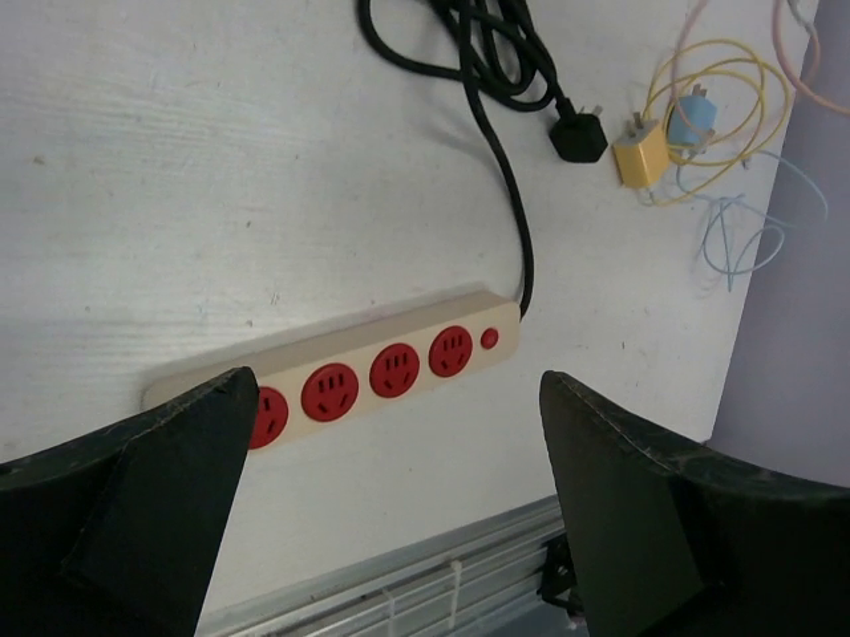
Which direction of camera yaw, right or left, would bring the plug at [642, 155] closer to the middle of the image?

right

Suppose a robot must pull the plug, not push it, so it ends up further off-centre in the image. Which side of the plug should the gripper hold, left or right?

right

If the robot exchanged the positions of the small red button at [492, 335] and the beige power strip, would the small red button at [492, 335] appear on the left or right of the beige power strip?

left

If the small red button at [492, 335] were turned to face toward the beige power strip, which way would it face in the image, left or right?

left

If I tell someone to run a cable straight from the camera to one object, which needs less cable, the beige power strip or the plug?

the beige power strip

